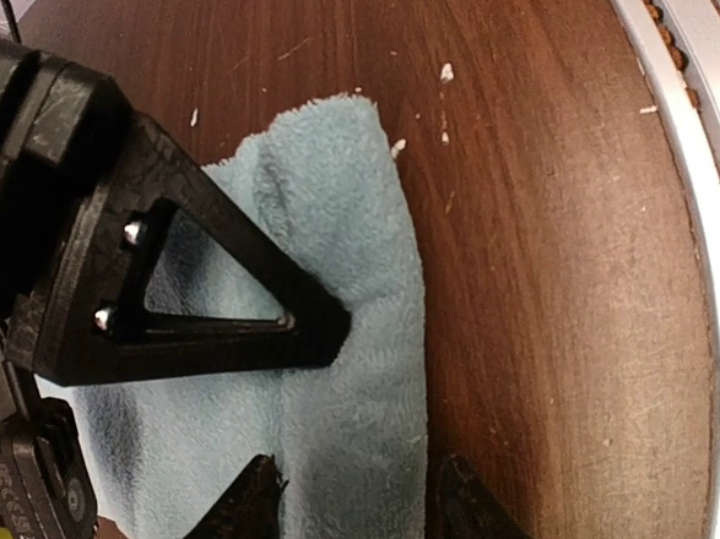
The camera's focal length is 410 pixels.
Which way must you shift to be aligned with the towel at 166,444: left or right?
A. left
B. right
A
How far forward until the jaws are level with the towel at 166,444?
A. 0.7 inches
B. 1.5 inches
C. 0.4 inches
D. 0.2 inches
B
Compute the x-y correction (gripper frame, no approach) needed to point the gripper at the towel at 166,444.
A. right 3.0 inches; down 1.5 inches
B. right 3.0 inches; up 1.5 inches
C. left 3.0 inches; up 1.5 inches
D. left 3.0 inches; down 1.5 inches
D
